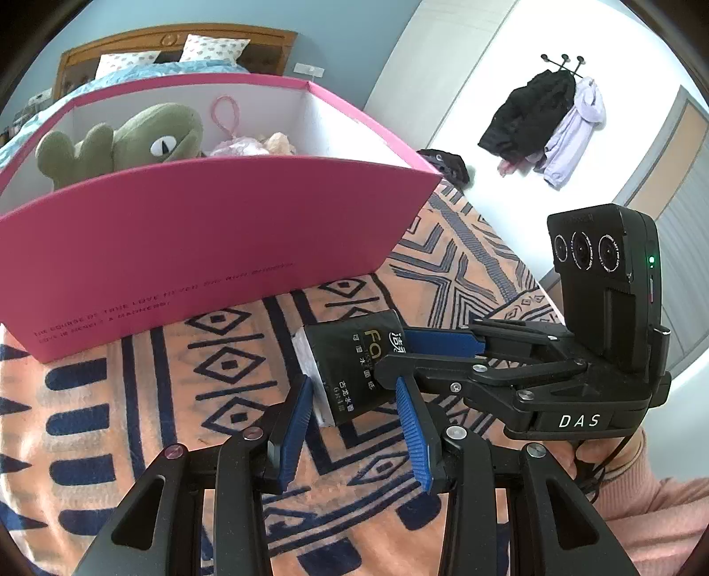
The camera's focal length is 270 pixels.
Q1. The spot at pixel 361,485 further away than the spot at pixel 482,447? Answer yes or no.
A1. Yes

Q2. The spot at pixel 556,181 further away than the spot at pixel 479,341? Answer yes or no.
A2. Yes

Q3. The spot at pixel 375,377 further away than the spot at pixel 285,166? Answer yes or no.
A3. Yes

Q4. Guess how far the spot at pixel 514,202 is from the lens. (in centimetres) A rough figure will do. Just the number.
A4. 124

Q5. Estimate the true distance between the spot at pixel 556,181 and the spot at pixel 375,377. (in centimetres) A rough figure will do. Just the number.
A5. 145

Q6. Could you tell me how far apart the spot at pixel 479,341 and the spot at pixel 361,485 really are (centimetres)? A rough figure will do. Just the number.
A6. 11

